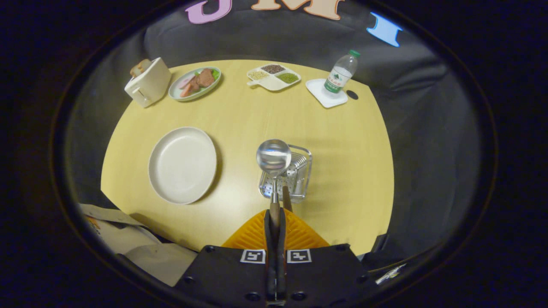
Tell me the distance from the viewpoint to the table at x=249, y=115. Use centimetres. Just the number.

37.0

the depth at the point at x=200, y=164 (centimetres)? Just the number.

31.2

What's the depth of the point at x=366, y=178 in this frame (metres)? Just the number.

0.337

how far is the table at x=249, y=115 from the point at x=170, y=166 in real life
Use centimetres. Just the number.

27.4

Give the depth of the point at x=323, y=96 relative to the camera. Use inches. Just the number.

15.9

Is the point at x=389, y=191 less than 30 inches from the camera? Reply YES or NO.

YES

